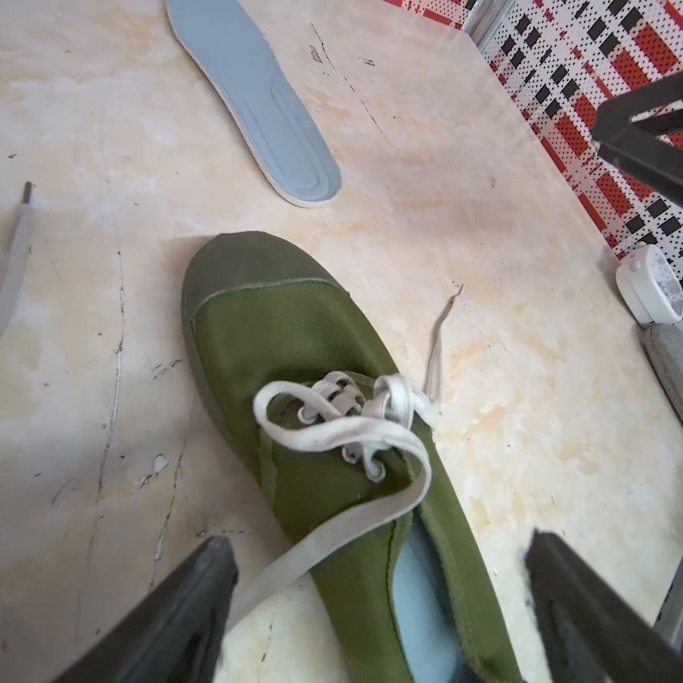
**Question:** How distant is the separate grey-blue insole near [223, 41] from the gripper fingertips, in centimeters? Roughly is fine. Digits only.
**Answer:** 38

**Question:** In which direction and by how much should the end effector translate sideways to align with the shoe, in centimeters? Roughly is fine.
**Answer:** left 3

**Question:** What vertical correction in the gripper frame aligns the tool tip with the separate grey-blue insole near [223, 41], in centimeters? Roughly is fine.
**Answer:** up 15

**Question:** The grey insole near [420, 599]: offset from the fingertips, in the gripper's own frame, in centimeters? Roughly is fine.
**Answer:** right 2; down 8; forward 4

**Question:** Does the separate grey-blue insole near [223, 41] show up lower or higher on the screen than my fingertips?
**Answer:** higher

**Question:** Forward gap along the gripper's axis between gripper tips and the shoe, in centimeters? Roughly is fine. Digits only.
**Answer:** 7

